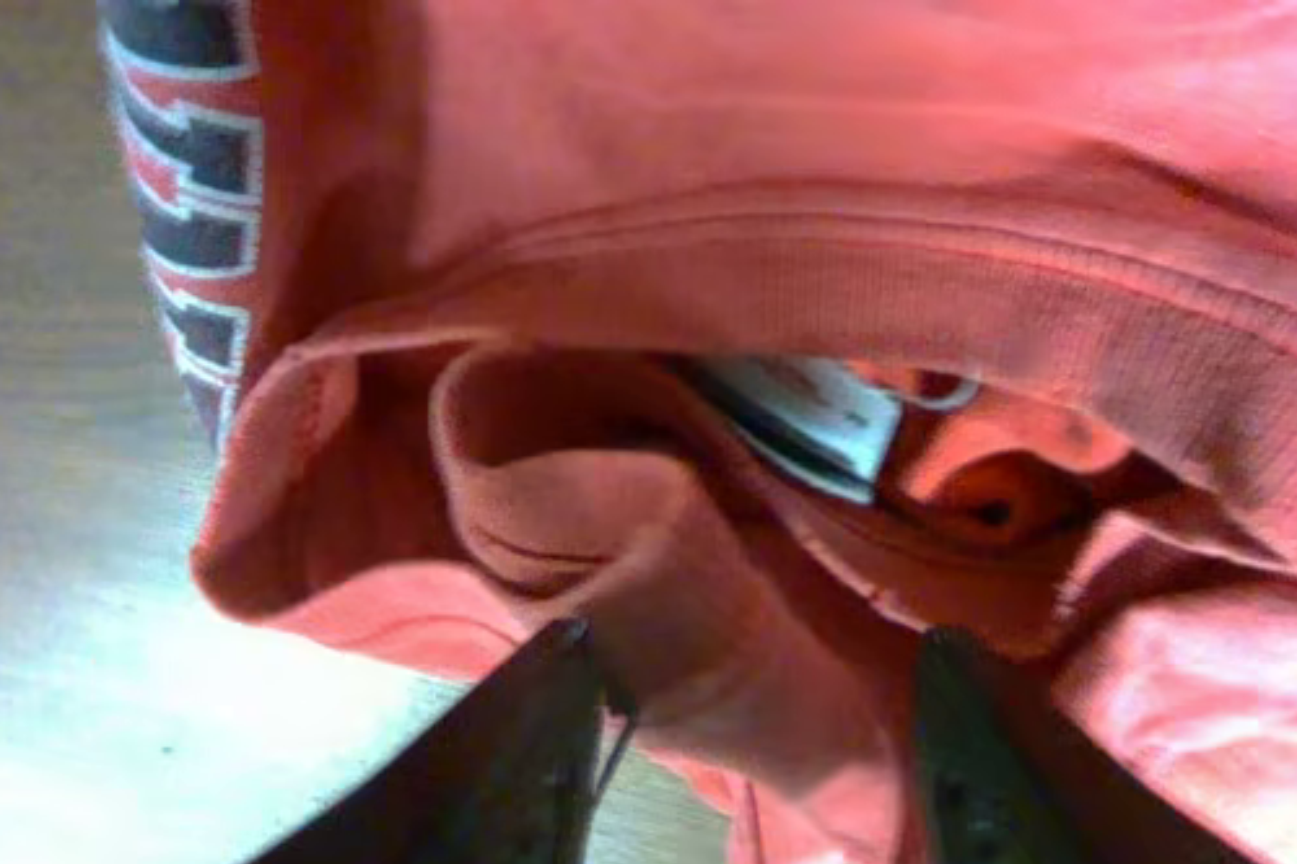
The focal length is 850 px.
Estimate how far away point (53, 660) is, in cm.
27.6
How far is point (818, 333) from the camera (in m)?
0.100
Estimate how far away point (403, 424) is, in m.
0.138
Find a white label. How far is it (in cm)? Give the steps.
Location: (808, 413)
Edge pixels: (698, 361), (886, 455)
Size in the image = √((886 − 698)² + (455 − 361)²) = 210 px
Physical size ≈ 3.0 cm
Depth = focal length × physical size / size in the image = 850 × 3.0 / 210 = 12.1 cm
